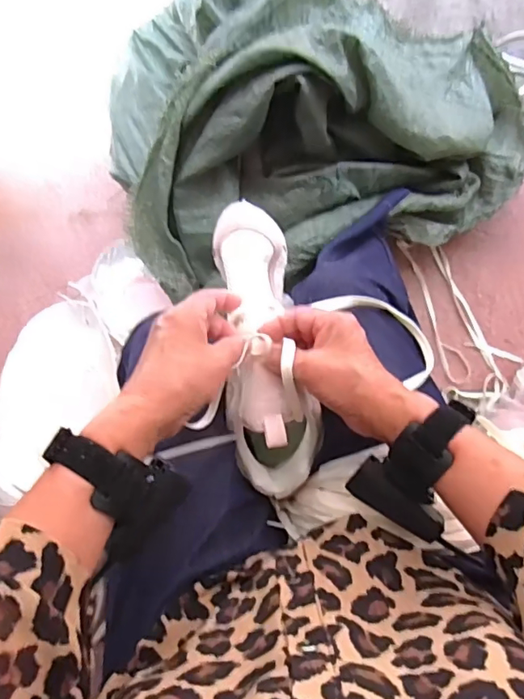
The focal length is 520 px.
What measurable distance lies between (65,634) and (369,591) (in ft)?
0.609

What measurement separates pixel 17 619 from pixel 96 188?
86.2cm

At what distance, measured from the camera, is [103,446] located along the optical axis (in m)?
0.305

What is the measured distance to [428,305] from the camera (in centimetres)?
90.1

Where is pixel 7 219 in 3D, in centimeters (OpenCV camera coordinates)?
(-48.0, -24.5, 98.4)

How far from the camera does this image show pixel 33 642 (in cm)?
25.9

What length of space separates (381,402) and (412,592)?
0.125 meters

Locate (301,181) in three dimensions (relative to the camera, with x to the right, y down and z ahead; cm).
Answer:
(5.6, -24.1, 75.0)

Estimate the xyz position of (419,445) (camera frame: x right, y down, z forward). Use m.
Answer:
(0.101, 0.061, 0.334)

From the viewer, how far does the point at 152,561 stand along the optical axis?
406 mm

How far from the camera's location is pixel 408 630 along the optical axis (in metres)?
0.298

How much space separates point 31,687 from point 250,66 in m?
0.648

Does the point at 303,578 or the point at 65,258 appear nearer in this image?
the point at 303,578

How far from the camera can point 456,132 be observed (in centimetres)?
75.8

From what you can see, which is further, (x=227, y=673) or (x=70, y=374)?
(x=70, y=374)

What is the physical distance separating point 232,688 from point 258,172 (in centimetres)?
69.3

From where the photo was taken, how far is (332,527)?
392 millimetres

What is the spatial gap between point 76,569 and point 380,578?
19.5cm

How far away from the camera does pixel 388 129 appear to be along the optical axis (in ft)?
2.344

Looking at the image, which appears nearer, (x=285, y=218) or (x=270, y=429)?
(x=270, y=429)

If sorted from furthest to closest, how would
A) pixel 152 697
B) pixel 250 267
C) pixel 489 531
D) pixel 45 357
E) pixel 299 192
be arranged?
pixel 299 192 > pixel 45 357 > pixel 250 267 > pixel 489 531 > pixel 152 697

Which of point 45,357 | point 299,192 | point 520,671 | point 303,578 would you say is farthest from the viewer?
point 299,192

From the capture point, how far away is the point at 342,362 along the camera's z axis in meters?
0.366
